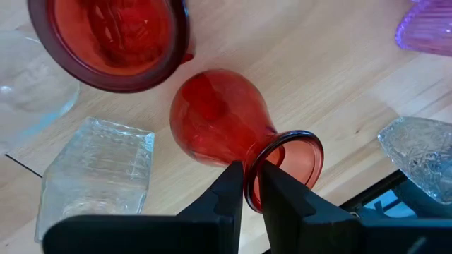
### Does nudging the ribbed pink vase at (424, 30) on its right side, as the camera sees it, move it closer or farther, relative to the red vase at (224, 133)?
Closer

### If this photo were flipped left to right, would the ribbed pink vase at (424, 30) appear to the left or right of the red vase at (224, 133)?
Left

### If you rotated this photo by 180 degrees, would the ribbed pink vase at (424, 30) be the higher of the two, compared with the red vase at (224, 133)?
No

